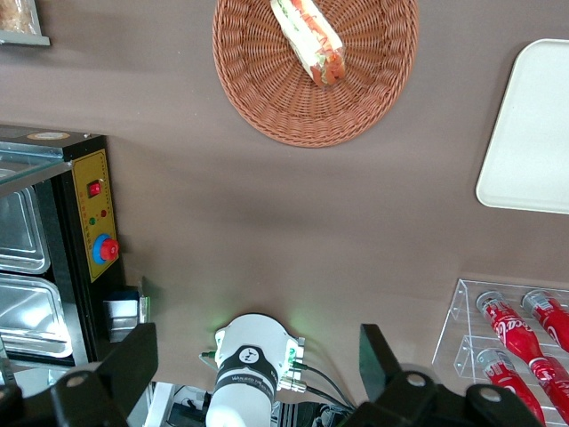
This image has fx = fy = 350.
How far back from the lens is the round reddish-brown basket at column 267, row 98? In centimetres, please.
56.8 cm
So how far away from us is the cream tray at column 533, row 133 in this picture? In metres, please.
0.563 m
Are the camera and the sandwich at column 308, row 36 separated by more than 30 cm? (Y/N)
Y
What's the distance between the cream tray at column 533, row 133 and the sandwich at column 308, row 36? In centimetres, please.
40.9 cm
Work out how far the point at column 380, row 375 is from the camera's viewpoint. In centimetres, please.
11.5 cm
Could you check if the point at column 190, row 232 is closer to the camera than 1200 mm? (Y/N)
Y
